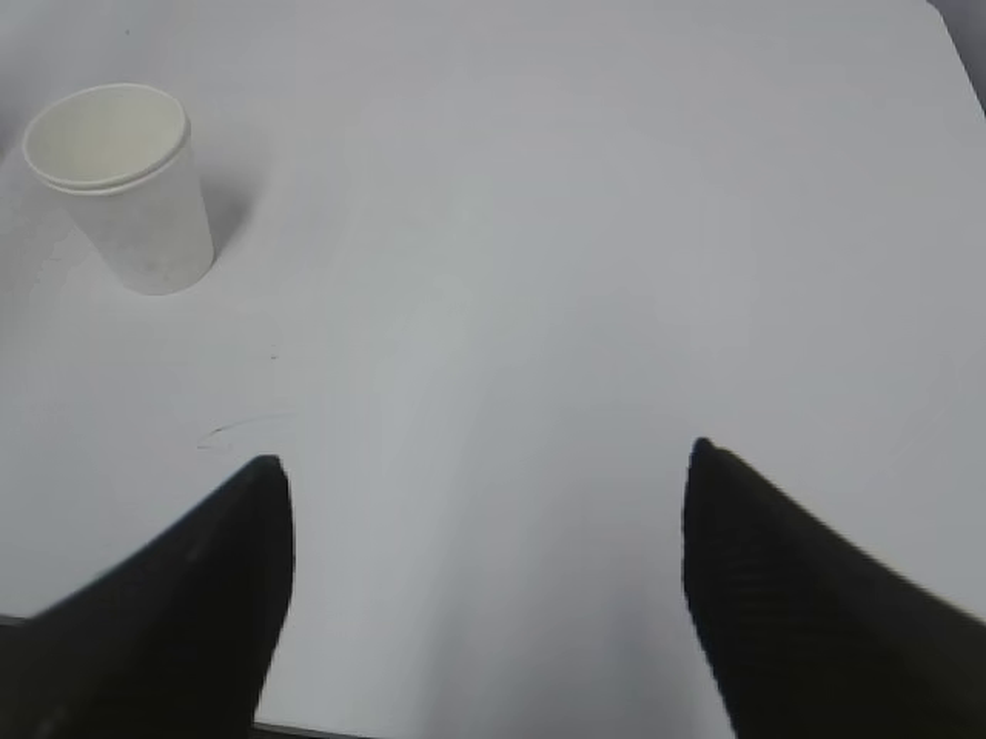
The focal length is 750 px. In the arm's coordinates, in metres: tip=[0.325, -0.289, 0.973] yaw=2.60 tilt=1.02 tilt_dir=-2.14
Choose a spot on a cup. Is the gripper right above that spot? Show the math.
Cup: at (108, 147)
Going straight down, the gripper lands at: (464, 707)
Error right in the picture ~ -0.182 m
Error up in the picture ~ 0.256 m
Picture right, in the arm's axes = (cos(yaw), sin(yaw)) = (cos(2.60), sin(2.60)) = (-0.857, 0.516)
Picture up, in the arm's axes = (-sin(yaw), cos(yaw)) = (-0.516, -0.857)
Move = error right * picture right + error up * picture up = -0.182 * (-0.857, 0.516) + 0.256 * (-0.516, -0.857) = (0.024, -0.313) m
New position = tip + move = (0.325, -0.289) + (0.024, -0.313) = (0.349, -0.602) m
Distance to move = sqrt(0.024**2 + (-0.313)**2) = 0.314 m
Lined up (within 0.02 m)? 0.314 >= 0.02, so no
